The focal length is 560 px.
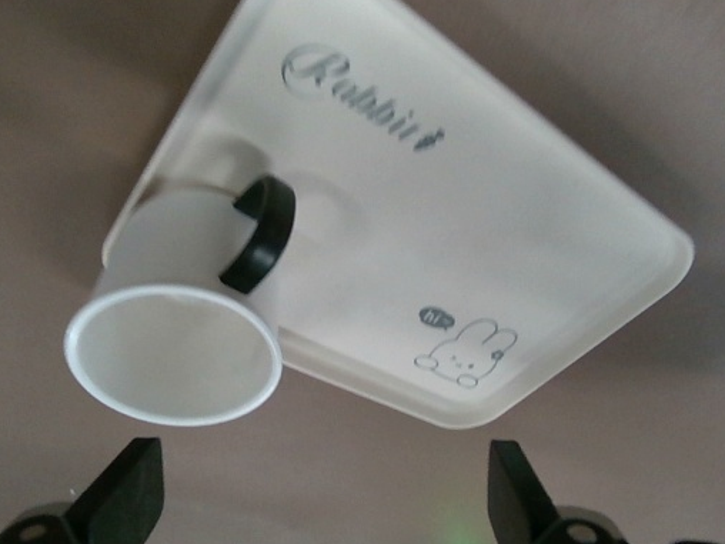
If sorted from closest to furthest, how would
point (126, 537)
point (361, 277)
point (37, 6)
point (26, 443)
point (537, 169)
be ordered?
point (126, 537) → point (37, 6) → point (537, 169) → point (361, 277) → point (26, 443)

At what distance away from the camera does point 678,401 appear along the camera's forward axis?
452mm

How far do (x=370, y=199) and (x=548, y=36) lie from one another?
12.0cm

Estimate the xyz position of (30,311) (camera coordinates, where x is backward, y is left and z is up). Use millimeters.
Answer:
(-341, 207, -25)

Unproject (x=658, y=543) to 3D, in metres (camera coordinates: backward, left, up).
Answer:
(-0.616, -0.328, -0.301)

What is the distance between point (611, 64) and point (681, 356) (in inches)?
9.84

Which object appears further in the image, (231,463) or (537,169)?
(231,463)

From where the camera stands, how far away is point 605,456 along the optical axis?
0.494m

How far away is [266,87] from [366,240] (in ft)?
0.346

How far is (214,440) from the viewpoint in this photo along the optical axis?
1.444 feet

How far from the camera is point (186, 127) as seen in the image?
26.7 cm

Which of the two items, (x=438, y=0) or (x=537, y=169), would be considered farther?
(x=537, y=169)

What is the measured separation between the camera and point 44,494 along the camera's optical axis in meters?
0.471

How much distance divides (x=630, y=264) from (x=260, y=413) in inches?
11.05

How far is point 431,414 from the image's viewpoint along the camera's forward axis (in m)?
0.425

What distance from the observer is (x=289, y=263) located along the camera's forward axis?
1.082ft

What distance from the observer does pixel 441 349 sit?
0.389 meters

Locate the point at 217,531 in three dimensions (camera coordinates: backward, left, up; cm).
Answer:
(-53.4, 14.0, -25.0)

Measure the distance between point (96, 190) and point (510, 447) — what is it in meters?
0.249

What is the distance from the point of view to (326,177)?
0.967 feet

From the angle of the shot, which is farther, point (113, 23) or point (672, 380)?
point (672, 380)

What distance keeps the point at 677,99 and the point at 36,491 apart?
55.0 centimetres

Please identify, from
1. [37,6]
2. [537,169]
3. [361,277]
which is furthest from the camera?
[361,277]
